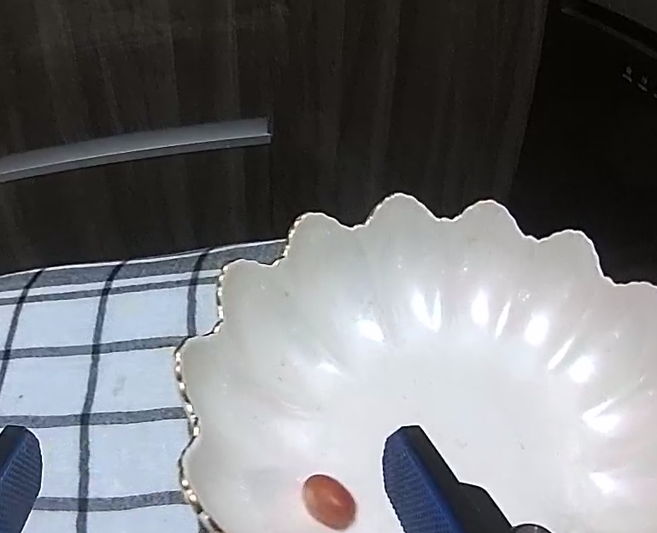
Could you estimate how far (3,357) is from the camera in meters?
0.284

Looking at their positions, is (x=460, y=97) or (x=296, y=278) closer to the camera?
(x=296, y=278)

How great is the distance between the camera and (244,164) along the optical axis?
718mm

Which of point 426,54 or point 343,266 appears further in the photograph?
point 426,54

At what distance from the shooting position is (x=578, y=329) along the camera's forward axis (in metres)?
0.303

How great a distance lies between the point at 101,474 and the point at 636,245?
645 mm

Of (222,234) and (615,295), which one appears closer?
(615,295)

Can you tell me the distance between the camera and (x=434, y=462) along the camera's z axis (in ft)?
0.326

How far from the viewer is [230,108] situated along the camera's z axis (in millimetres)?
662

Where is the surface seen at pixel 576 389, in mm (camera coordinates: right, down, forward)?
(155, 71, 291)

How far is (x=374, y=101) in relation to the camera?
71.8 centimetres

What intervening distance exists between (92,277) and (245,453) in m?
0.196

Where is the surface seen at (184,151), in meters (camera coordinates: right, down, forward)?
(-0.189, -0.156, 0.673)

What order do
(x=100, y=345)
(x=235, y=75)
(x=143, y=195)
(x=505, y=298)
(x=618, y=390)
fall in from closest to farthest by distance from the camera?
(x=618, y=390), (x=100, y=345), (x=505, y=298), (x=235, y=75), (x=143, y=195)

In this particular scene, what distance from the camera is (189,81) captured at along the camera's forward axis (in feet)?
2.026

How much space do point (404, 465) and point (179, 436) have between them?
0.627ft

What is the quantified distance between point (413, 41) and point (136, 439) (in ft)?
2.043

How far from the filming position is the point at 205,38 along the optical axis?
0.590 m

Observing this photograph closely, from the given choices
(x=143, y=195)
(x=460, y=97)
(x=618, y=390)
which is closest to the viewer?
(x=618, y=390)

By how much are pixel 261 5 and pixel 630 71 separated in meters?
0.461

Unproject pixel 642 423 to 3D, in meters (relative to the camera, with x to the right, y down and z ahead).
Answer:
(0.186, 0.083, 0.254)

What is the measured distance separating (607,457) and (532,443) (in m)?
0.048

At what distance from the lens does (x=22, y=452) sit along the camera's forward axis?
0.287 feet
